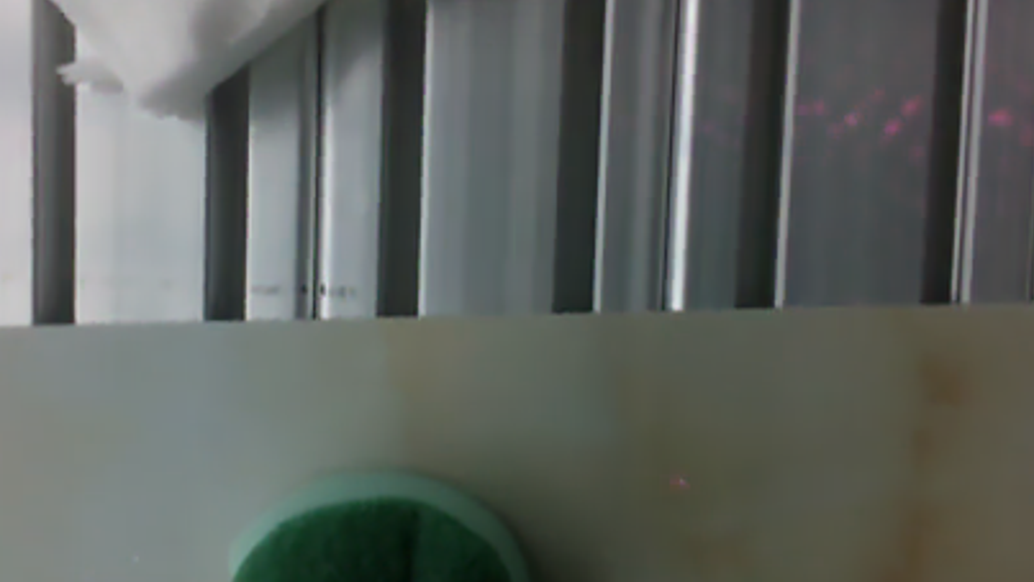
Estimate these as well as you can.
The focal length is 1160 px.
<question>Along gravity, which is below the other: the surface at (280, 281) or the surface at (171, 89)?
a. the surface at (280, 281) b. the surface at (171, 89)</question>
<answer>a</answer>
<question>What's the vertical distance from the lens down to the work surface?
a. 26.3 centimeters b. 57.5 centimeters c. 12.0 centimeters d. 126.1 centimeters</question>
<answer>a</answer>
